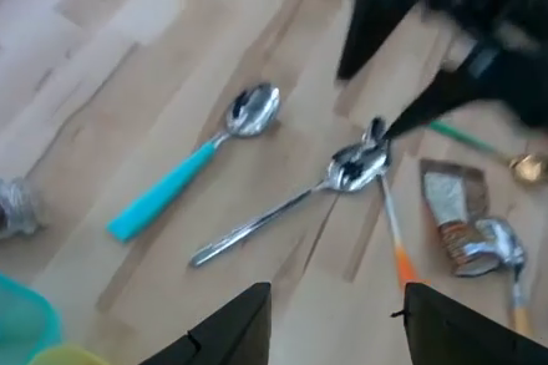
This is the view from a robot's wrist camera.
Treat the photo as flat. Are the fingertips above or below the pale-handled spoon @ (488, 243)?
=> Below
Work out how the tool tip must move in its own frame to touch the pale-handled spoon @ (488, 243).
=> Right: 6.2 inches, down: 3.3 inches, forward: 9.8 inches
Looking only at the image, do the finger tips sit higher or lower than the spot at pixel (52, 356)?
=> Higher
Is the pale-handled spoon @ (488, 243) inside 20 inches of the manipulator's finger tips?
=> Yep
